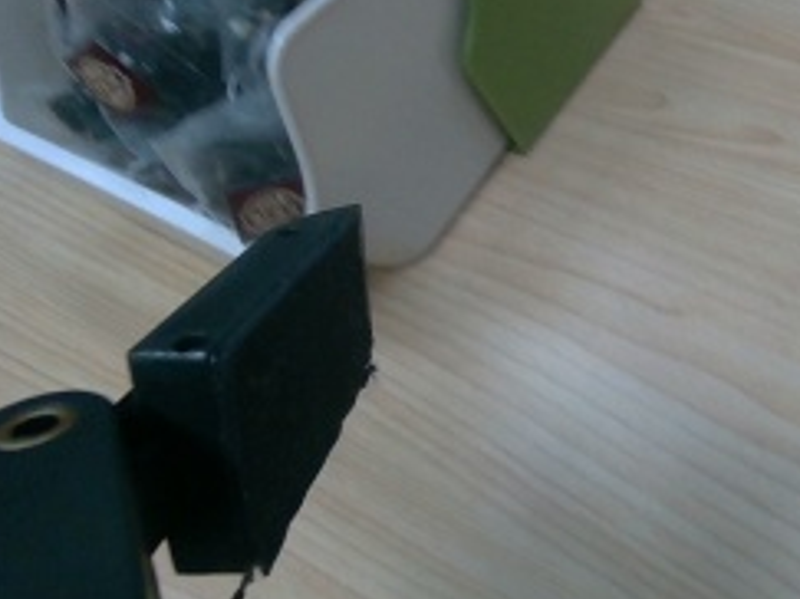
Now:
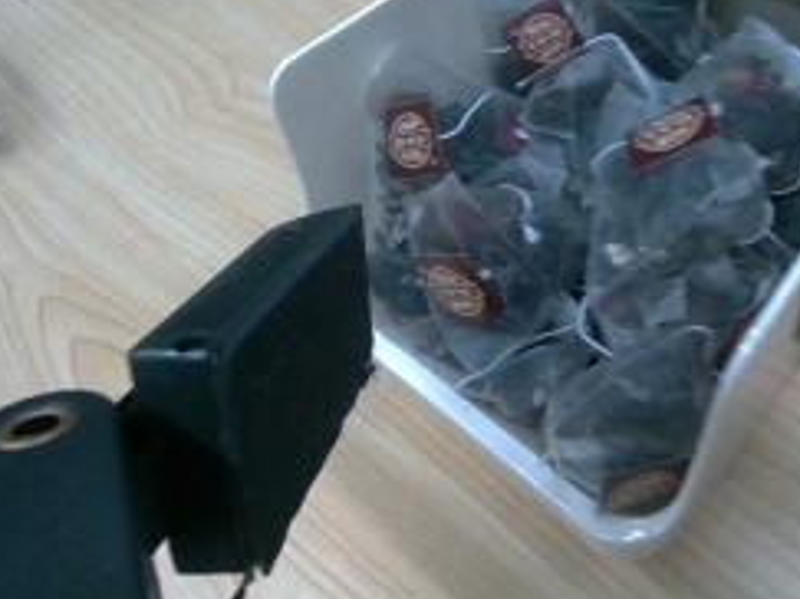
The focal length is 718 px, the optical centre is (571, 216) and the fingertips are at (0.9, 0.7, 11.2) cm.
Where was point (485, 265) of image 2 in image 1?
[123, 50]
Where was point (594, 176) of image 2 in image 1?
out of view
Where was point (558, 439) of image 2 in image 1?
[194, 178]
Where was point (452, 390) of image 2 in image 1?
[128, 178]
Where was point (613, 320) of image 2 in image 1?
[241, 82]
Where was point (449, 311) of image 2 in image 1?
[112, 107]
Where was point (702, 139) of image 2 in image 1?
out of view
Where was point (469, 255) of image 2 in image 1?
[106, 42]
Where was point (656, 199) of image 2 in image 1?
out of view
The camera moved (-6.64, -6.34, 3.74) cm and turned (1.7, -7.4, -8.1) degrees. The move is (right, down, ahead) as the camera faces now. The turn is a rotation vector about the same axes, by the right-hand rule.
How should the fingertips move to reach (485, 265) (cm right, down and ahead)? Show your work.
In image 1: (123, 50)
Lens distortion: small
Corrected for the turn = (123, 50) rotated by (-1.7, 7.4, 8.1) degrees = (269, 32)
Disparity in y = 32 − 265 = -233 px
Pixels from centre = 32 − 216 = -184 px
Depth = (focal length × move down − pixels from centre × move ahead) / disparity = (718 × (-6.34) − (-184) × 3.74) / (-233) = (-4552.12 − (-688.16)) / (-233) = -3863.96 / (-233) = 16.6 cm
Right of the camera = (x − centre x) × depth / focal length = (485 − 571) × 16.6 / 718 = -2.0 cm
Down from the camera = (y − centre y) × depth / focal length = (265 − 216) × 16.6 / 718 = 1.1 cm
Offset = (right, down, depth) − fingertips = (-2.0, 1.1, 16.6) − (0.9, 0.7, 11.2) = (-2.9, 0.4, 5.4) cm
Is that point where the fingertips would close? no
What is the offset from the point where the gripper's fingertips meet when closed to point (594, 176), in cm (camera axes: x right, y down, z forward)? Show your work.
In image 1: out of view, so can't triangulate
Estimated depth ≈ 18.3 cm
Right of the camera = (x − centre x) × depth / focal length = (594 − 571) × 18.3 / 718 = 0.6 cm
Down from the camera = (y − centre y) × depth / focal length = (176 − 216) × 18.3 / 718 = -1.0 cm
Offset = (right, down, depth) − fingertips = (0.6, -1.0, 18.3) − (0.9, 0.7, 11.2) = (-0.3, -1.7, 7.1) cm
Is that point where the fingertips would close? no
